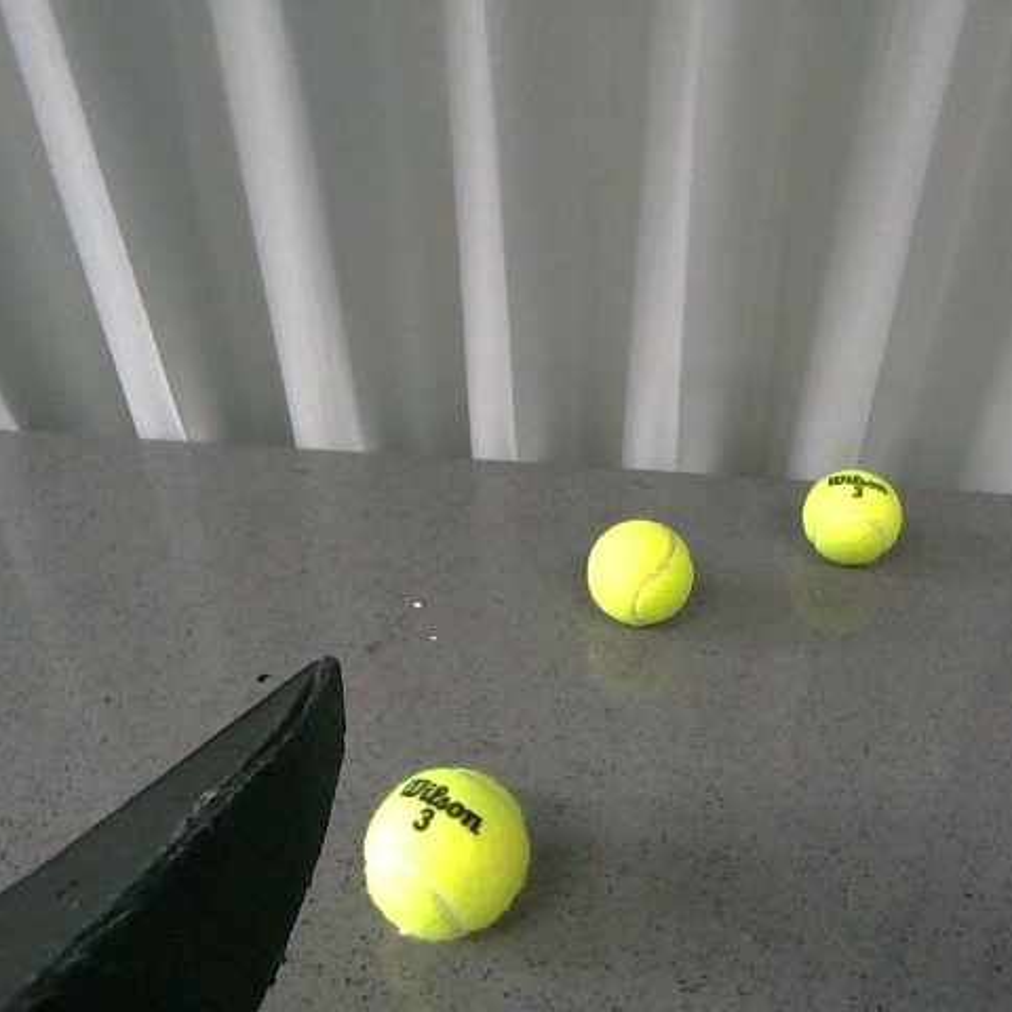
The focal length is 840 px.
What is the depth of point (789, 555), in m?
0.618
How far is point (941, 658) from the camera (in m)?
0.524
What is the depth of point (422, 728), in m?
0.452
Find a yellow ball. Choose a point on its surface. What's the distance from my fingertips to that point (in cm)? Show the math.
Where the fingertips would meet: pixel (677, 695), depth ≈ 10.2 cm
Yellow ball: pixel (450, 852), depth ≈ 32.1 cm
Ahead = object depth − fingertip depth = 32.1 − 10.2 = 21.9 cm
Right of the fingertips ≈ -6.8 cm
Down from the fingertips ≈ 10.7 cm
Straight-line distance = √(ahead² + right² + down²) = √(21.9² + (-6.8)² + 10.7²) = 25.3 cm
